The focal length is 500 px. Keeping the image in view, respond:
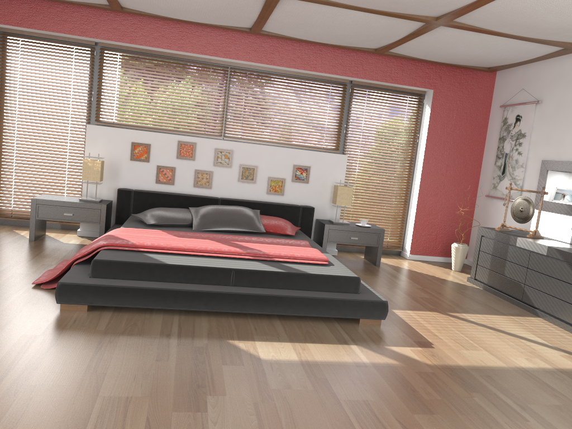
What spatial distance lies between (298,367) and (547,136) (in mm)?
3987

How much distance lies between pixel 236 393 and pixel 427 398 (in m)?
0.95

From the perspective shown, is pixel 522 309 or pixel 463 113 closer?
pixel 522 309

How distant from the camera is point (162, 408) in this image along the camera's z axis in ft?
6.88

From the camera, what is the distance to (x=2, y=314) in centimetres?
291

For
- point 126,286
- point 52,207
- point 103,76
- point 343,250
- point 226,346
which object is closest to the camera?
point 226,346

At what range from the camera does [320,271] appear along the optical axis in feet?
11.9

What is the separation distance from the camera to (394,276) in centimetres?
514

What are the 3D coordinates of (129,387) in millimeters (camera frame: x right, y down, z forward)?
(-706, 782, 2233)

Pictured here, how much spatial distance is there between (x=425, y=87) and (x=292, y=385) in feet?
15.0

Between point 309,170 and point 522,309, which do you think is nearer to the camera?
point 522,309

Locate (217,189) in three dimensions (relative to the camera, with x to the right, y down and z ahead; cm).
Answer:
(-77, -28, 558)

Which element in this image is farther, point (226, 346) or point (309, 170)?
point (309, 170)

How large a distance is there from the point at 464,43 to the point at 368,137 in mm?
1774

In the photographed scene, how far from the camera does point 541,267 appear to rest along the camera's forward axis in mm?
4271

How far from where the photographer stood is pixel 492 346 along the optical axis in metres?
3.35

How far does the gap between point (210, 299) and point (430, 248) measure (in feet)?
12.6

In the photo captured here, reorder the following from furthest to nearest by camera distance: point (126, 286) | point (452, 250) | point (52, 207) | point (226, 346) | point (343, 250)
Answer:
point (343, 250), point (452, 250), point (52, 207), point (126, 286), point (226, 346)

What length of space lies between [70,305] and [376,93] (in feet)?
14.3

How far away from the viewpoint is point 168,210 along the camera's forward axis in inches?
192

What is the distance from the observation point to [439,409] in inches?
93.4

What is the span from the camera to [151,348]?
268cm

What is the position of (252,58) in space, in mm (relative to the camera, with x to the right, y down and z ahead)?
(-372, -1750, 5551)
